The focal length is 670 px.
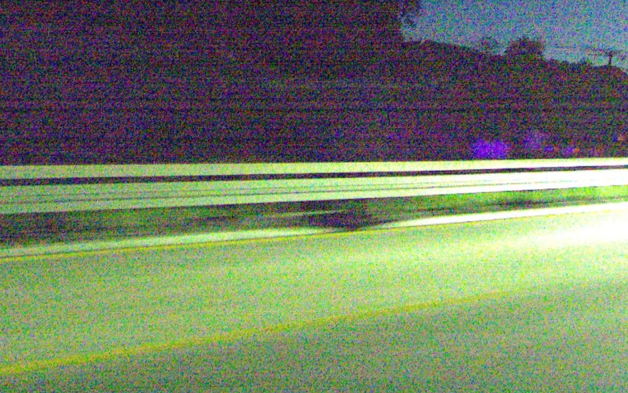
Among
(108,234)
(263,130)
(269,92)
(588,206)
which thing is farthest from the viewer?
(269,92)

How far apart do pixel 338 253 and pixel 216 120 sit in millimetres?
61334

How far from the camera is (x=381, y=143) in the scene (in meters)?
79.3

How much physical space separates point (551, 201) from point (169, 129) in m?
52.4

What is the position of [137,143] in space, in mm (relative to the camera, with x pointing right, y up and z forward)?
(-15325, 4361, 57363)

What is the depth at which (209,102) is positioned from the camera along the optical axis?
70.0 meters

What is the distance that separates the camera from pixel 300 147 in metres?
71.1

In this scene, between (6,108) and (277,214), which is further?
(6,108)

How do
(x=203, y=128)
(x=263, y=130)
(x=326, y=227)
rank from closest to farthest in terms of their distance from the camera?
(x=326, y=227), (x=203, y=128), (x=263, y=130)

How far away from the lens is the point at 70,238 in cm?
797

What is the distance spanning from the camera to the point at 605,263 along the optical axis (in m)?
7.94

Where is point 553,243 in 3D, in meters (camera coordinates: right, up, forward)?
(3.16, -0.58, 9.20)

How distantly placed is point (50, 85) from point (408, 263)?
60.9m

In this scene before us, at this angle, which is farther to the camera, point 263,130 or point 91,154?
point 263,130

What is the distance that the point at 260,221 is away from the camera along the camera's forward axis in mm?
9955

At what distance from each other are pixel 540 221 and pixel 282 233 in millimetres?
4564

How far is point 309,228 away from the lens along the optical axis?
9.90 metres

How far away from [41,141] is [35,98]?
8723mm

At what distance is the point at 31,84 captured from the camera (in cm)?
6064

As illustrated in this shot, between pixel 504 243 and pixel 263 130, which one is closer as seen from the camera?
pixel 504 243

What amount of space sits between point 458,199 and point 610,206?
3123 millimetres

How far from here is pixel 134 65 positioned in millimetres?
76174

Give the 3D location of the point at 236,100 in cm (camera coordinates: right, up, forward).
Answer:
(-869, 1022, 7327)
